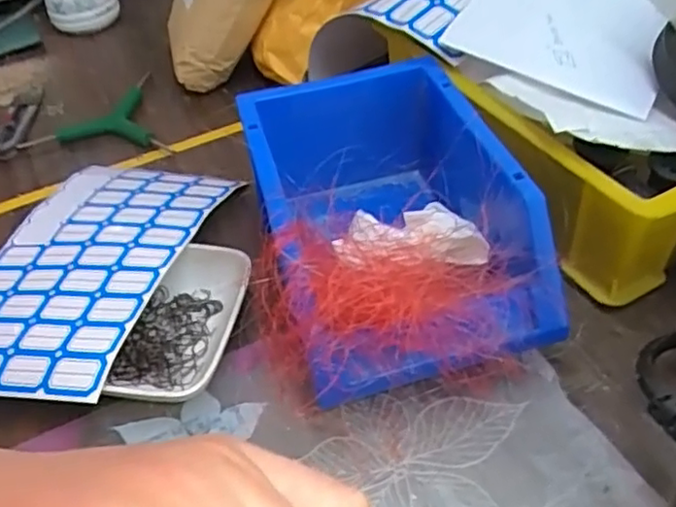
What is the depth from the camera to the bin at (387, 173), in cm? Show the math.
Edges: (344, 74), (430, 377)
Real span across the view ≈ 16.5 cm
Span in pixels = √((430 − 344)² + (377 − 74)²) = 315 px
Focal length ≈ 640 px
Distance from the camera = focal length × real span / span in pixels = 640 × 16.5 / 315 = 33.5 cm
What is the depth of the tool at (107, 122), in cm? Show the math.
Edges: (15, 148), (149, 73)
Real span across the view ≈ 12.1 cm
Span in pixels = √((149 − 15)² + (148 − 73)²) = 154 px
Distance from the camera = focal length × real span / span in pixels = 640 × 12.1 / 154 = 50.3 cm
